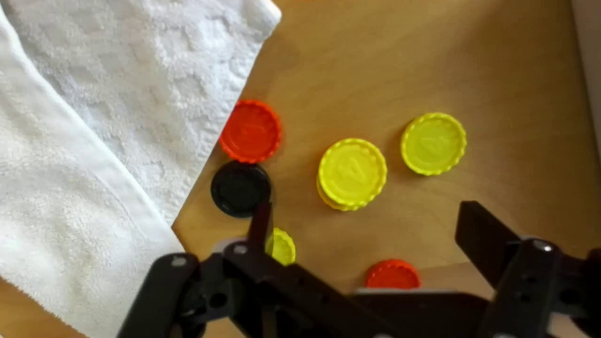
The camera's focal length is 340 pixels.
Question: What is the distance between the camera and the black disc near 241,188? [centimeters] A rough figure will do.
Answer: 18

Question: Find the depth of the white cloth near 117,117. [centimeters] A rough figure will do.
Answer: 17

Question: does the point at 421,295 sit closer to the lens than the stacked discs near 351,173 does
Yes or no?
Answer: yes

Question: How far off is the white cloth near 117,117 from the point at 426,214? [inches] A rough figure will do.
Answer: 7

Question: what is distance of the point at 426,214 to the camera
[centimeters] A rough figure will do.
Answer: 19

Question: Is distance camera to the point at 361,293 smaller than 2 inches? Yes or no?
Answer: no

